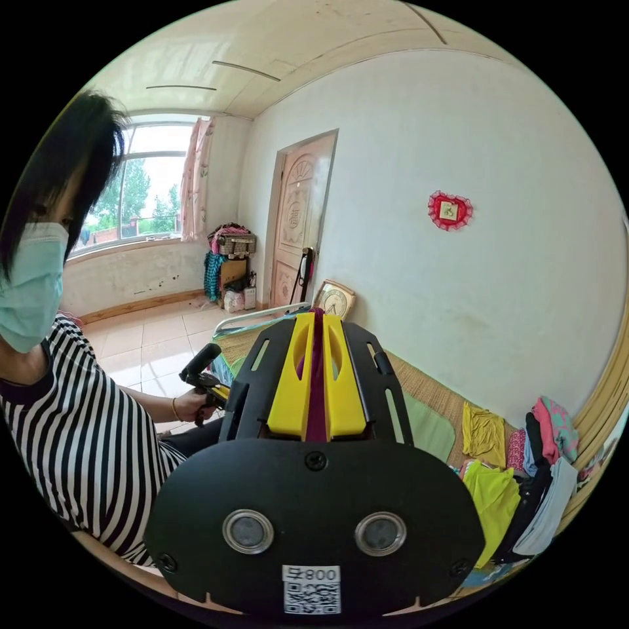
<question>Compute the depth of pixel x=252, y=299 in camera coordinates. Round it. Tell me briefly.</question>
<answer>It's about 2.8 m away.</answer>
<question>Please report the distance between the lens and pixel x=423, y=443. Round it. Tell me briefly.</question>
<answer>I'd estimate 0.7 m.</answer>
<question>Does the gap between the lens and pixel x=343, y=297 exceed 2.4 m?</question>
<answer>No.</answer>
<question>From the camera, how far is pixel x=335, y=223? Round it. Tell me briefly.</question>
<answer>The depth is 1.5 m.</answer>
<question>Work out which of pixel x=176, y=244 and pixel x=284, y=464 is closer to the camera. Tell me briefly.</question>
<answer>Pixel x=284, y=464.</answer>
